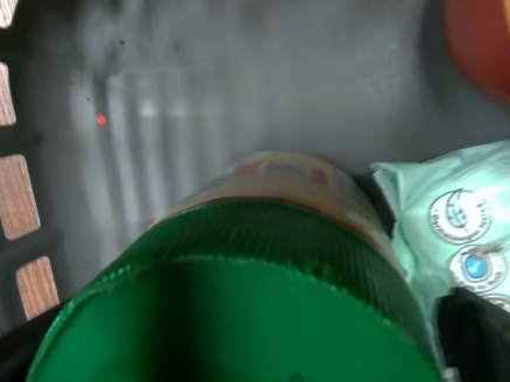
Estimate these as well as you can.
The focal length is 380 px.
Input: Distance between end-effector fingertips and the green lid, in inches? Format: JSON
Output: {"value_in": 1.9}
